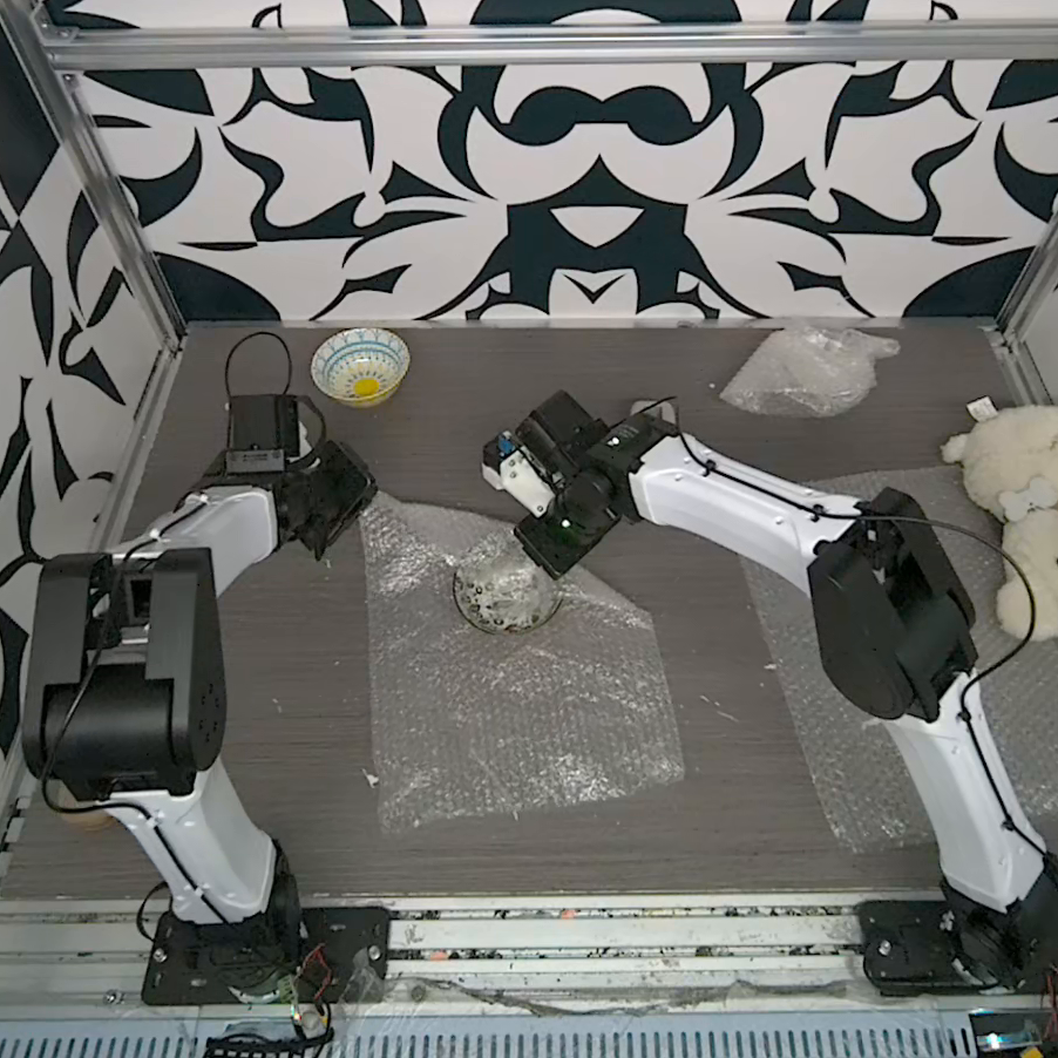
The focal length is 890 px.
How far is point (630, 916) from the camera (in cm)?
78.4
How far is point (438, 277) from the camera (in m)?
1.215
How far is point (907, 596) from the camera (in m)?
0.596
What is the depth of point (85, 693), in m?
0.492
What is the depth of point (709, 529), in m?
0.658
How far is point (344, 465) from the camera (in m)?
0.883
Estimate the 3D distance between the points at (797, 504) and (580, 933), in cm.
44.1
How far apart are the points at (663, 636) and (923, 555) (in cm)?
39.7
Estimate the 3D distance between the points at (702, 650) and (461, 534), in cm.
28.1
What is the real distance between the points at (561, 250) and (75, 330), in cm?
59.7
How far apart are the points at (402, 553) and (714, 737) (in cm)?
37.8
